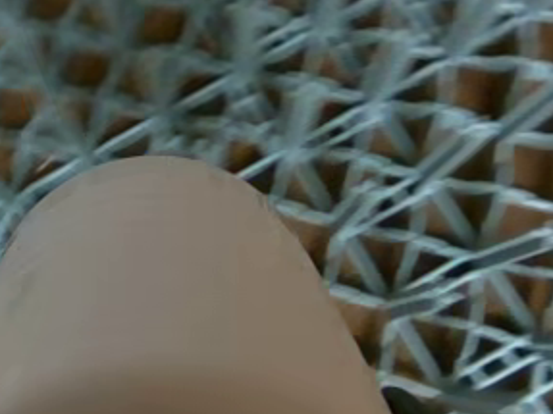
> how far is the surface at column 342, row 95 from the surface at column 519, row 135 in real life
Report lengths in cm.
9.8
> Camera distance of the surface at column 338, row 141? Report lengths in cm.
36.8
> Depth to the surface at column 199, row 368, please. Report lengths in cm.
6.1
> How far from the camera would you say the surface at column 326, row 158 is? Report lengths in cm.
36.7
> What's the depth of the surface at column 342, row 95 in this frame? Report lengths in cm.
37.4
